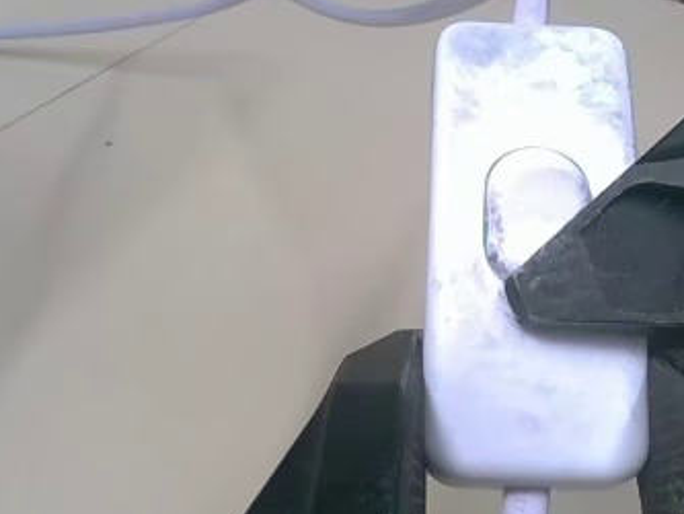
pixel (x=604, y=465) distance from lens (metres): 0.085
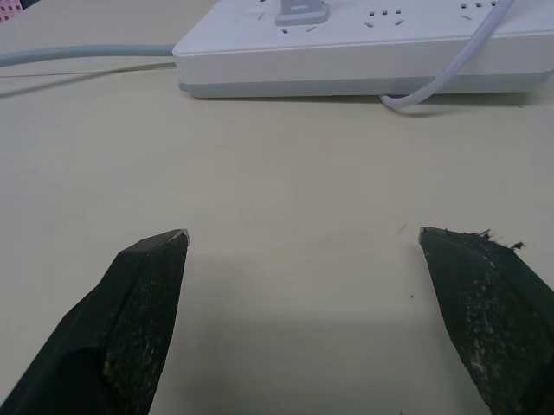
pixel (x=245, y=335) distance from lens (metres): 0.093
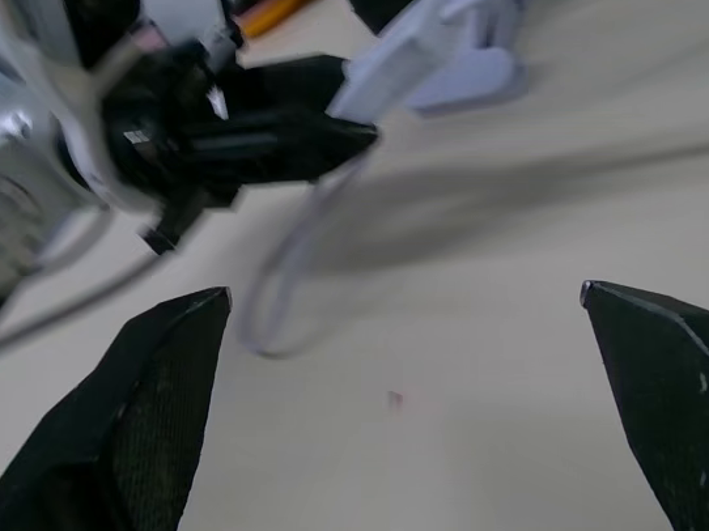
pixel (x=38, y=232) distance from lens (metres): 0.220
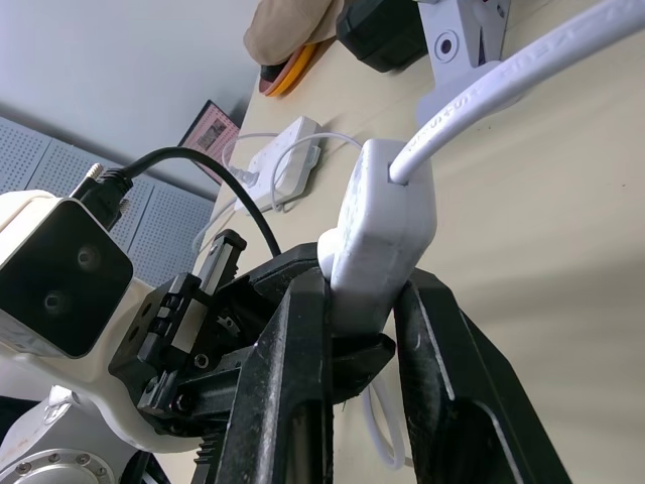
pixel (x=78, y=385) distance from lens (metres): 0.128
